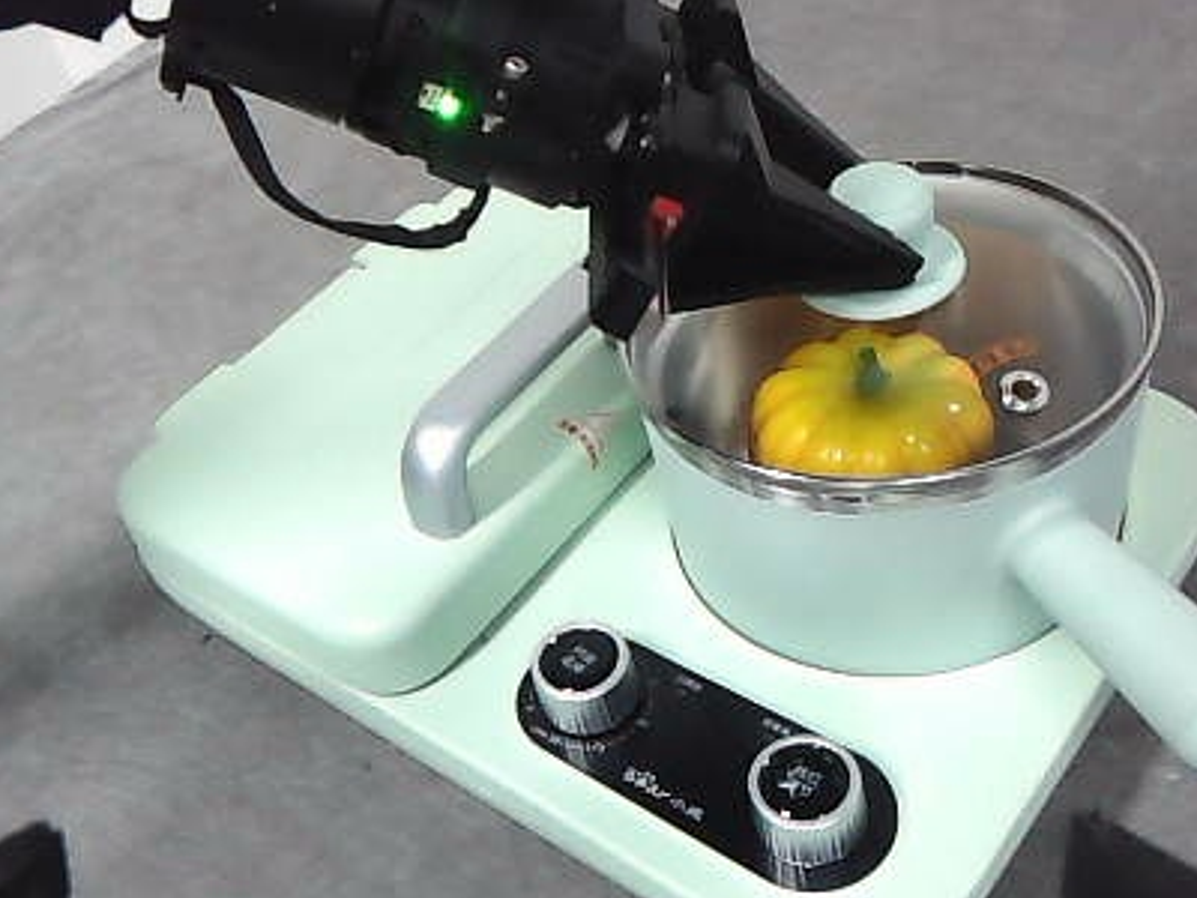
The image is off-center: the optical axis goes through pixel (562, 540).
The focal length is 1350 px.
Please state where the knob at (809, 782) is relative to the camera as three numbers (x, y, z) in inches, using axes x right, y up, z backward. [2.8, -2.8, -15.5]
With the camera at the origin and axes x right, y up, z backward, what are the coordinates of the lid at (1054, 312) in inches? [6.1, 2.8, -16.7]
